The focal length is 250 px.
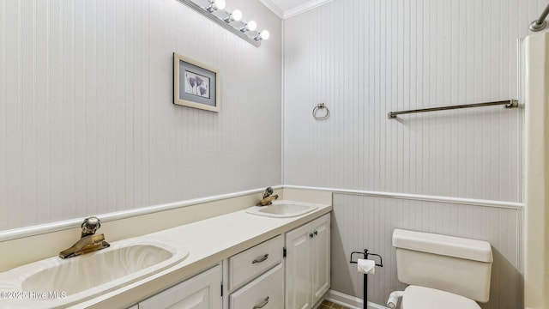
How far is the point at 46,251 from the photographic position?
1011 millimetres

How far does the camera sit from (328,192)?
216 cm

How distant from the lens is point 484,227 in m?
1.58

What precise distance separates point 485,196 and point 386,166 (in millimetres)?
603

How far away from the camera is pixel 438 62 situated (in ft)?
5.63

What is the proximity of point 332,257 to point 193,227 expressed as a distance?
125 cm

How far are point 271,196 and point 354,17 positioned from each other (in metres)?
1.62

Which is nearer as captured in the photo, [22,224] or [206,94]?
[22,224]

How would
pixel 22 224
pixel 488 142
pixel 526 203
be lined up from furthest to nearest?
pixel 488 142 → pixel 526 203 → pixel 22 224

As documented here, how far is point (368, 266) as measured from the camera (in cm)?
165

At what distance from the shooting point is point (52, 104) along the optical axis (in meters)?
1.04

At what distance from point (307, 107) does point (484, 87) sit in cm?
124

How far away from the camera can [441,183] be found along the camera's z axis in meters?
1.71

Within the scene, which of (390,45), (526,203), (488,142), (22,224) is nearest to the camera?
(22,224)

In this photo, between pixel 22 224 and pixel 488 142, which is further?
pixel 488 142

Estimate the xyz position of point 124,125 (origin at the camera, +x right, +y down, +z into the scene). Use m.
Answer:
(-0.75, -0.14, 1.26)

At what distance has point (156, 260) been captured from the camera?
3.84 feet

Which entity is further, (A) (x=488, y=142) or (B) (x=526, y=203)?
(A) (x=488, y=142)

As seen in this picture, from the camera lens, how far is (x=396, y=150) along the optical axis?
187 cm

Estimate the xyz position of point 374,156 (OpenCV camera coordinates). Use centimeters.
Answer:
(78, 2, 196)

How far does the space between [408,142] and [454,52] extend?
0.64m

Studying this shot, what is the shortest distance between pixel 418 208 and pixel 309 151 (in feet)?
3.12

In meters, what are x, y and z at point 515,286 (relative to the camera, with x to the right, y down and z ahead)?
(1.43, 0.79, 1.50)
